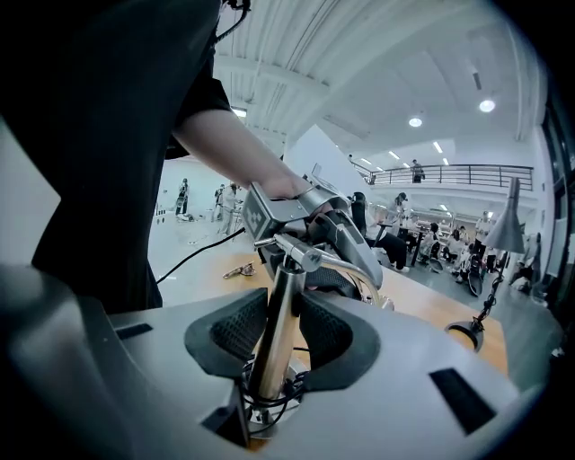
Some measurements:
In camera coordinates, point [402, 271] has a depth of 1.78 metres.
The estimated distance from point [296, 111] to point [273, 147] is 1.41 metres.
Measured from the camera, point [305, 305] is 0.09 metres away.
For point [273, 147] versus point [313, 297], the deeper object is point [273, 147].
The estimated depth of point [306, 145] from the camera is 2.94 metres.
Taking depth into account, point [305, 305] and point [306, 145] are 3.53 metres apart.
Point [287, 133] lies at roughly 2.99 metres from the camera.
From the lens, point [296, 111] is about 2.11 metres away.
